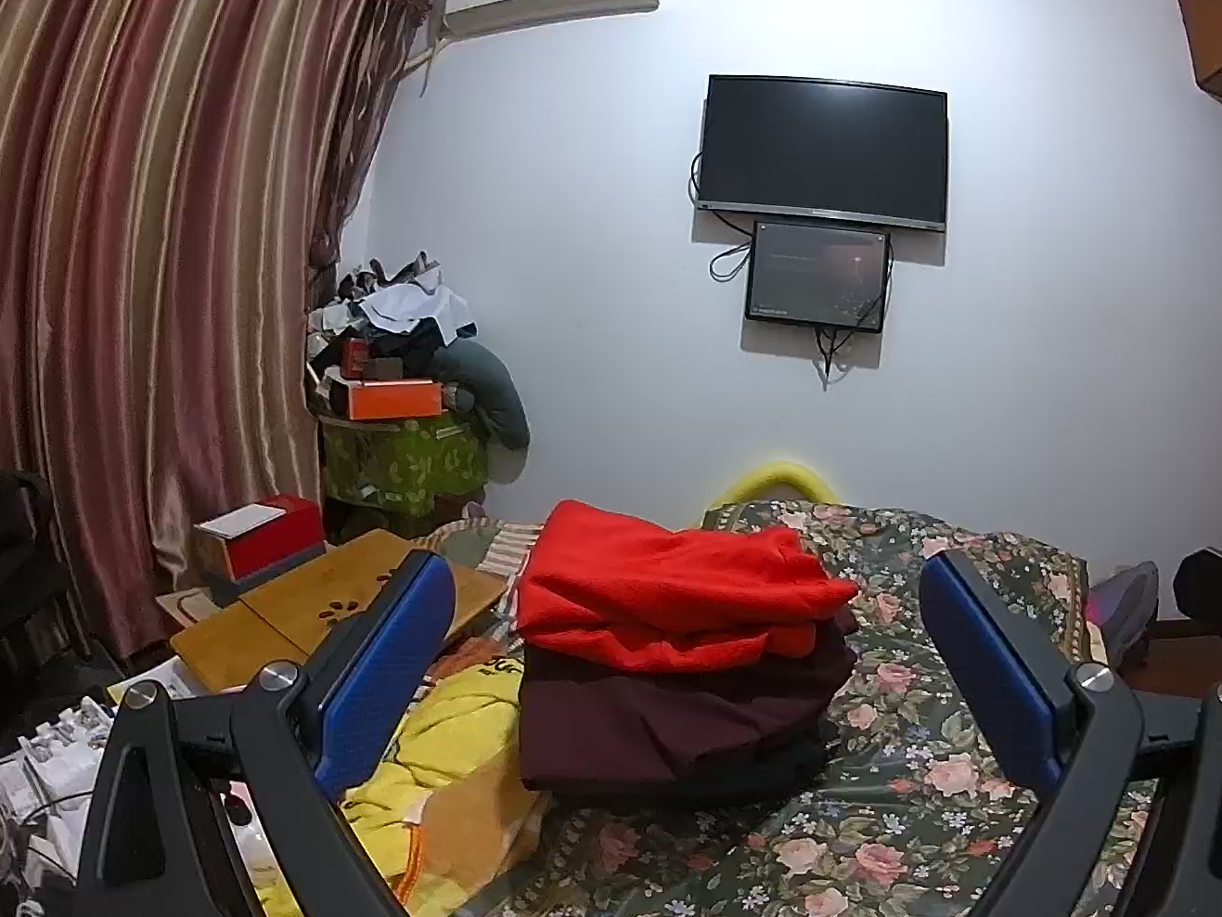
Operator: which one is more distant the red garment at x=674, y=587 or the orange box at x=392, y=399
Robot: The orange box
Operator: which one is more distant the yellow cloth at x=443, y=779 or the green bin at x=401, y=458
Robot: The green bin
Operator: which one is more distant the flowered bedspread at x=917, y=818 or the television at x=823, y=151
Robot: The television
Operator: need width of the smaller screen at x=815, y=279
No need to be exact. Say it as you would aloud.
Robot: Thirty-eight centimetres
